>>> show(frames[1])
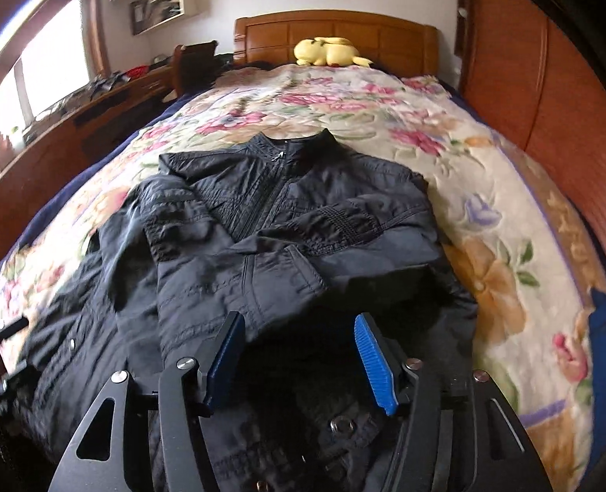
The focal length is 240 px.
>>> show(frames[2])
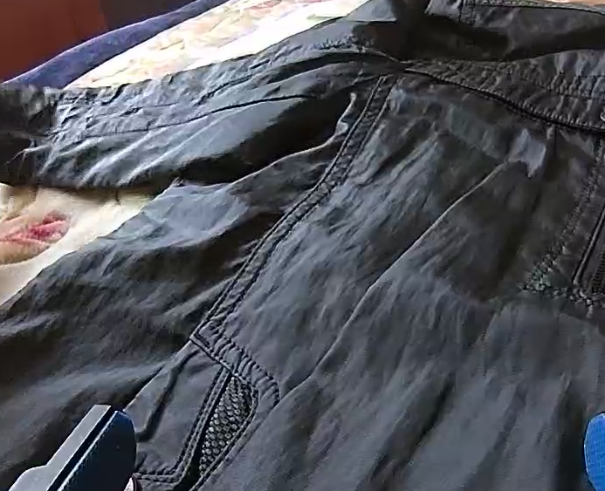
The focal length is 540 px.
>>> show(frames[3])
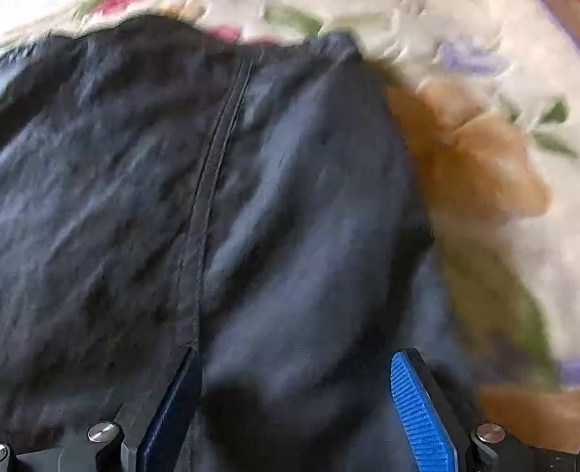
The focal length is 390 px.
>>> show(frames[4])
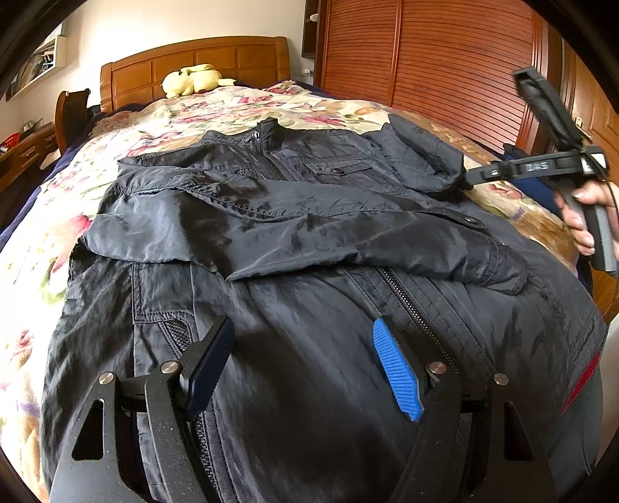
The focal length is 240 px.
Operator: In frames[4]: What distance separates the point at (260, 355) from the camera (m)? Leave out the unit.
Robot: 0.114
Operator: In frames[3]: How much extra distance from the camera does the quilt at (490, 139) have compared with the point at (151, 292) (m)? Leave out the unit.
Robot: 0.144
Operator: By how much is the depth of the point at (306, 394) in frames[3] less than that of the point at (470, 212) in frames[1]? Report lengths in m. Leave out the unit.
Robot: 0.187
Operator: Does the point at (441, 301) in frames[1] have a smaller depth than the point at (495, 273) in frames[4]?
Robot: no
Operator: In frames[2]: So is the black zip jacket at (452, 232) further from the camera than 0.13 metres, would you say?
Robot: yes
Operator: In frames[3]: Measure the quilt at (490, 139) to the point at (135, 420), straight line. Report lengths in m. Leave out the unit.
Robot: 0.320
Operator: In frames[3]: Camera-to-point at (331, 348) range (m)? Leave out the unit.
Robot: 0.141
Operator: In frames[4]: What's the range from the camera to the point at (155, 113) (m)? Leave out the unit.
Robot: 0.879
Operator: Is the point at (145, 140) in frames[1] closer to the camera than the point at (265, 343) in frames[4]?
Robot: no
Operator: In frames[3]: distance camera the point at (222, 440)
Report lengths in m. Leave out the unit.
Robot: 0.123
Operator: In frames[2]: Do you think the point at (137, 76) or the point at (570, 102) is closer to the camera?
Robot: point at (570, 102)
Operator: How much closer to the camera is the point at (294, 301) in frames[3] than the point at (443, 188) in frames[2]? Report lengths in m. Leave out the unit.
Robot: 0.057
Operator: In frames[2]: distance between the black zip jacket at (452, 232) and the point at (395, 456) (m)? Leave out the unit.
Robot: 0.091
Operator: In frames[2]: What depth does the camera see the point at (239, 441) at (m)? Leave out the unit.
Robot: 0.142
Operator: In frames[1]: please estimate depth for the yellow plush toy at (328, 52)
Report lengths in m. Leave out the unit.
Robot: 1.065
